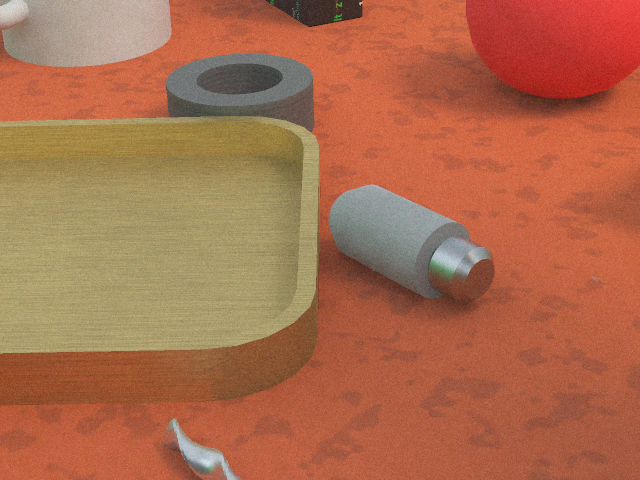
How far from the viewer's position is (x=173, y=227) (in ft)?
1.263

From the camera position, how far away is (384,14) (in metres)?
0.577

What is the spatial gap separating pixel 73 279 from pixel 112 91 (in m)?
0.159

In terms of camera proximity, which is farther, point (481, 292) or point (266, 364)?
point (481, 292)

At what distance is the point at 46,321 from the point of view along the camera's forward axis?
338mm

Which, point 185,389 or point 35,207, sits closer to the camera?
point 185,389

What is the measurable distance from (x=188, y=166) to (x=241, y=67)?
0.062 meters

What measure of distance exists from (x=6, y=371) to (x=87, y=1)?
0.248 metres

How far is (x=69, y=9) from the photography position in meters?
0.514

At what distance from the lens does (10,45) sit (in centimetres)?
53.7

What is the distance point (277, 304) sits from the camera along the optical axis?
0.342 meters

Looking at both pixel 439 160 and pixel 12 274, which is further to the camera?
pixel 439 160

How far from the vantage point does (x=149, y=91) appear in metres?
0.498

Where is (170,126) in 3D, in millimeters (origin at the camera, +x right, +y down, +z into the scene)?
(-52, -39, 428)

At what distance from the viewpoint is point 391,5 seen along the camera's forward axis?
1.932 ft

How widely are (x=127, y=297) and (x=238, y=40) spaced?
0.229 meters

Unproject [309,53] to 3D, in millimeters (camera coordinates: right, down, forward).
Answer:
(-5, -81, 532)
